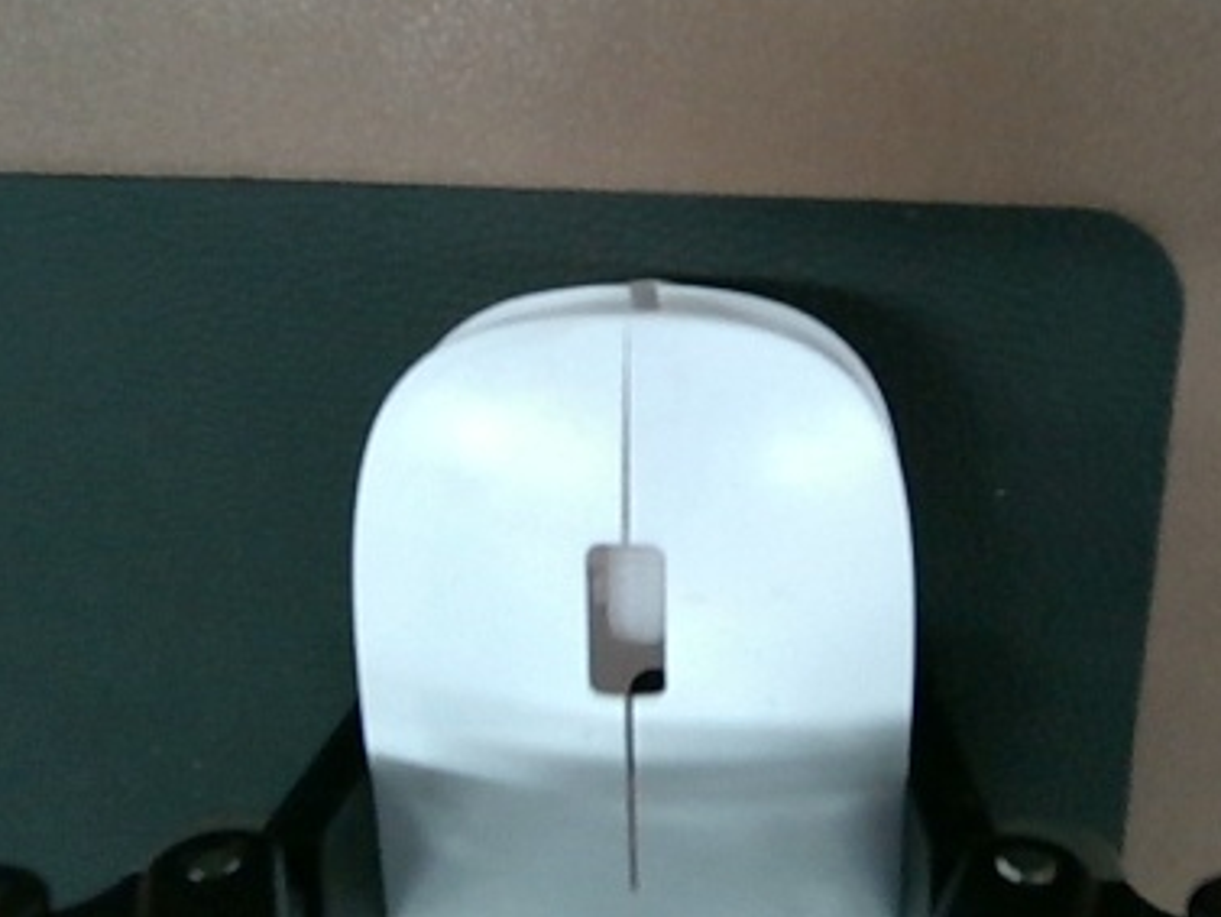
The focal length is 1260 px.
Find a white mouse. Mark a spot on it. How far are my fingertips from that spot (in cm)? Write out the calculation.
Where the fingertips would meet: at (650, 790), depth ≈ 16.4 cm
White mouse: at (636, 542), depth ≈ 12.7 cm
Ahead = object depth - fingertip depth = 12.7 - 16.4 = -3.7 cm
Right of the fingertips ≈ 0.1 cm
Down from the fingertips ≈ -3.9 cm
Total distance = √(ahead² + right² + down²) = √((-3.7)² + 0.1² + (-3.9)²) = 5.4 cm
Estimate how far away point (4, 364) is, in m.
0.157
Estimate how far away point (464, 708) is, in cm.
12.9
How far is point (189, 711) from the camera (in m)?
0.165
